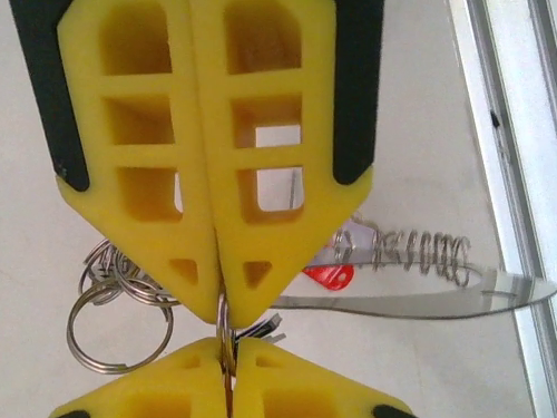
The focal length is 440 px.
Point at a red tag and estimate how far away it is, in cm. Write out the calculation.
Position in the image: (328, 278)
Edge pixels: (310, 278), (352, 278)
Size in pixels = 352 - 310 = 42 px
Physical size ≈ 2.5 cm
Distance = focal length × physical size / size in pixels = 440 × 2.5 / 42 = 26.2 cm
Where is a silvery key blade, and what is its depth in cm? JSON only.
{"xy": [426, 299], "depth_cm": 25.4}
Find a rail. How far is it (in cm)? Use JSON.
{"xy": [526, 100], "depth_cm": 24.0}
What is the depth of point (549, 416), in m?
0.237
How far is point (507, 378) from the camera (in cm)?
24.3
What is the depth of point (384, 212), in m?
0.261
